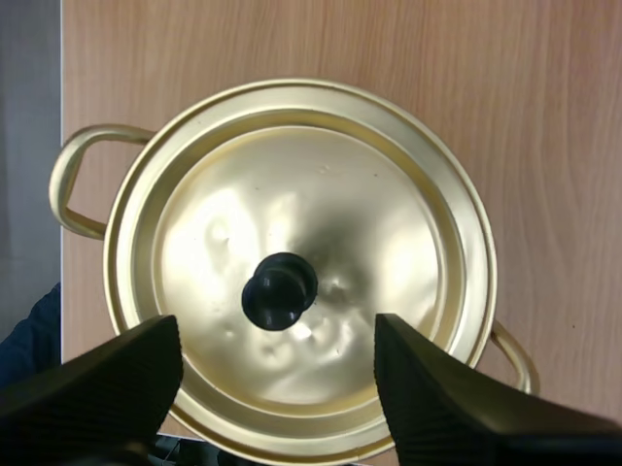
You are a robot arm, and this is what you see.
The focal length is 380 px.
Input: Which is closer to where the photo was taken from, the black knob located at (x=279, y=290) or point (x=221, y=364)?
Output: black knob located at (x=279, y=290)
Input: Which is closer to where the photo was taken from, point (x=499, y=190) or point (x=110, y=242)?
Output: point (x=110, y=242)
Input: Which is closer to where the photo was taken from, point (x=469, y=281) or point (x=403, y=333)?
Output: point (x=403, y=333)
